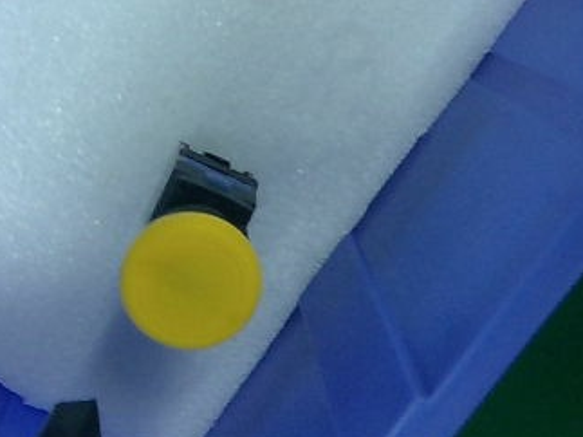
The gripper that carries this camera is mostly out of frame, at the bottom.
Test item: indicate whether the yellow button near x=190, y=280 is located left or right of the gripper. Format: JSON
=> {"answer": "left"}
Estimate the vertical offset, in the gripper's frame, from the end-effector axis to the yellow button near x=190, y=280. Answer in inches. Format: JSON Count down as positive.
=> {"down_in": -0.3}
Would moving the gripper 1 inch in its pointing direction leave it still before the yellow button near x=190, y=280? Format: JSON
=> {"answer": true}
